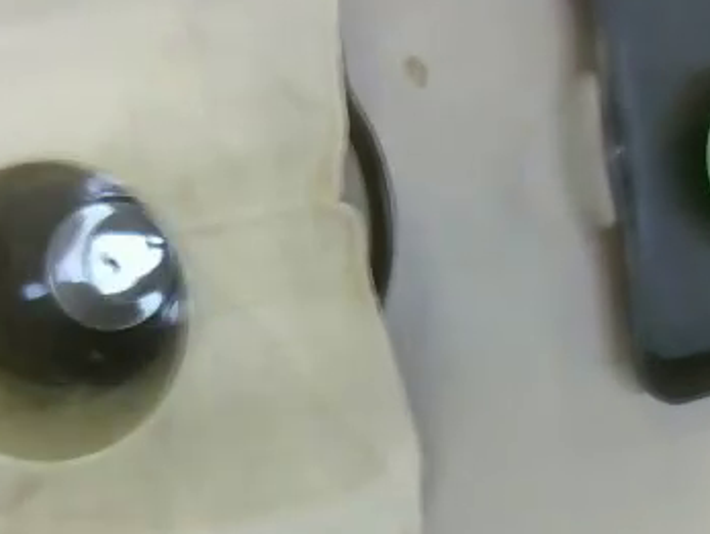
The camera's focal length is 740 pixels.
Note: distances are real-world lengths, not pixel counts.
<question>Say how far pixel (422, 101) is from pixel (528, 37). Use a full sentence.</question>
<answer>The direct distance between pixel (422, 101) and pixel (528, 37) works out to 3.0 inches.</answer>
<question>Please identify which of pixel (56, 125) and pixel (459, 267) is nearest the camera. Use a full sentence.</question>
<answer>Of pixel (56, 125) and pixel (459, 267), the one in front from the camera's view is pixel (56, 125).</answer>
<question>how about pixel (422, 101), is it farther than 32 inches from the camera
(yes/no)</question>
<answer>No.</answer>
<question>Which lies at a shorter distance from the camera: pixel (434, 293) or pixel (15, 43)? Use a full sentence.</question>
<answer>Pixel (434, 293) and pixel (15, 43) differ in depth, and the closer of them is pixel (15, 43).</answer>
<question>Checking: how far is pixel (416, 101) from my camera right now? Use a full sentence.</question>
<answer>The z-distance from the camera to pixel (416, 101) is 15.1 inches.</answer>
<question>i need the depth for pixel (528, 37)
Use a full sentence.</question>
<answer>Pixel (528, 37) appears at a camera distance of 15.7 inches.</answer>
